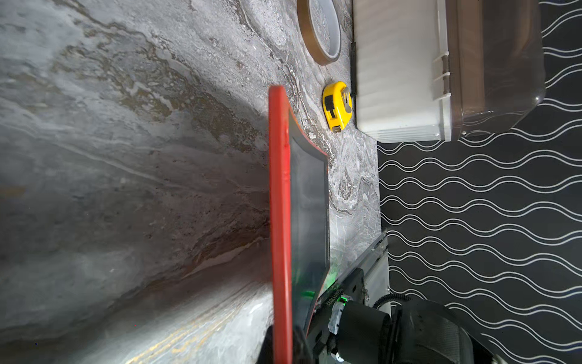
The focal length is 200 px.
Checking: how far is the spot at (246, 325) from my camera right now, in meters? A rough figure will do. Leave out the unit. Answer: 0.17
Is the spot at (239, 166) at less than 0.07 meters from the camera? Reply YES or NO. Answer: NO
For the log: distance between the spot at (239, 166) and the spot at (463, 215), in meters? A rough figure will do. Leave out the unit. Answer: 0.56
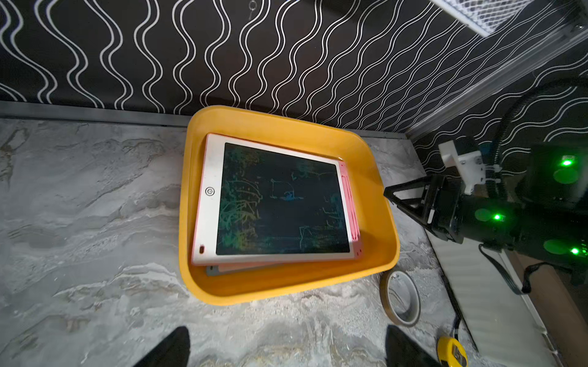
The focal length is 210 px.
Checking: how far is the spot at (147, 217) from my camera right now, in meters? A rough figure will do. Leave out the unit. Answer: 0.26
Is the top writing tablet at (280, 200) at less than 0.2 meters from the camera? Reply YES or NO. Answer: NO
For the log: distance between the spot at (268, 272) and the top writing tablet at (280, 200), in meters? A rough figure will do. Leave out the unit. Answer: 0.11
